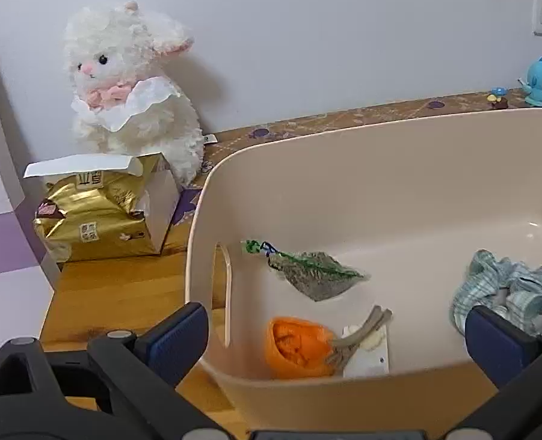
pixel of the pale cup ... no pale cup in view
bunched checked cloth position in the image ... <500, 291>
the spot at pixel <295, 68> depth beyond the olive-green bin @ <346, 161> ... not in this picture
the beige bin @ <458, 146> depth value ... 32.5 centimeters
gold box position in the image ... <96, 213>
